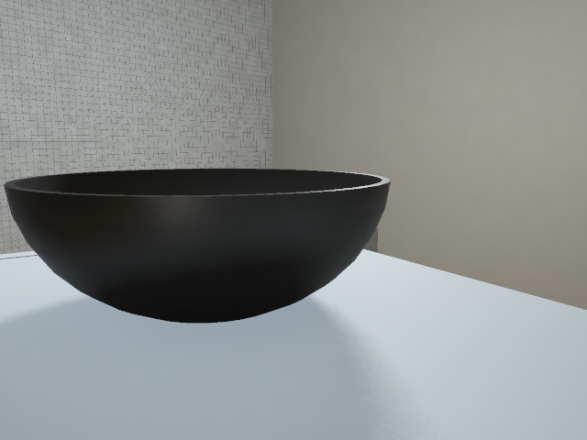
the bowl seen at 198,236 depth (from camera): 13 cm.
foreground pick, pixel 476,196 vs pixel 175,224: Pixel 175,224.
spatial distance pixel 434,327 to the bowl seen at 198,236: 9 cm.
